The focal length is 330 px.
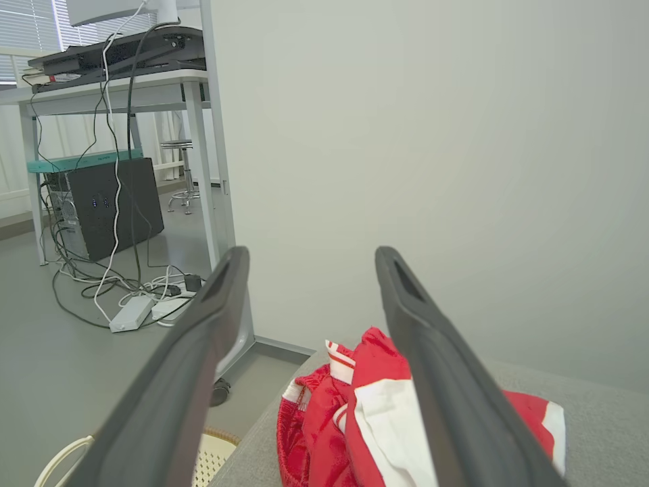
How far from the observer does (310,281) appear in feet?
2.957

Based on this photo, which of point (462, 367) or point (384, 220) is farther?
point (384, 220)

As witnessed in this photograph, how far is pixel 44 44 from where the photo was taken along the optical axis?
2298mm

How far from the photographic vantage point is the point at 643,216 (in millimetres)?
535

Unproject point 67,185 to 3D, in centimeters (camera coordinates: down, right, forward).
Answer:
(-29.6, -130.1, 163.3)

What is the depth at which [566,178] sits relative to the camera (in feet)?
1.877

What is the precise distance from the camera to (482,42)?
573 mm

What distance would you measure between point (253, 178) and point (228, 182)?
0.303 feet

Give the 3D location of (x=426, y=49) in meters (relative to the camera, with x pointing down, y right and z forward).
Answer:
(-0.363, 0.190, 0.616)

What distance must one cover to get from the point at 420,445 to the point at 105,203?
6.787 feet

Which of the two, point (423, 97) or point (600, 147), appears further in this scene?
point (423, 97)

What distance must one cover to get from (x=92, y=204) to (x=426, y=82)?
1.812 meters

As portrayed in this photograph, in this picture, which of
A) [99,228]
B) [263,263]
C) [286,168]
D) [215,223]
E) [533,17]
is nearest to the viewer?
[533,17]

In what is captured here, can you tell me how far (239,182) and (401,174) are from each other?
17.64 inches

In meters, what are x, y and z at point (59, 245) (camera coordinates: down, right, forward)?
(0.012, -1.552, 1.868)

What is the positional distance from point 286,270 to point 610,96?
767mm

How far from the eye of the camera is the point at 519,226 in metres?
0.629

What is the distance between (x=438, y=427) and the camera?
62mm

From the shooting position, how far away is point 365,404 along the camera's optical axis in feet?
0.724

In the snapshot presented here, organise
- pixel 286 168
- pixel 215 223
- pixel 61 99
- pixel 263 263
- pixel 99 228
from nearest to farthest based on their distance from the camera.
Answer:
1. pixel 286 168
2. pixel 263 263
3. pixel 215 223
4. pixel 61 99
5. pixel 99 228

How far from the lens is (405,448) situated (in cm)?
19.5

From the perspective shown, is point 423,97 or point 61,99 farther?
point 61,99

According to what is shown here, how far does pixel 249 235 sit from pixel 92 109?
1175mm
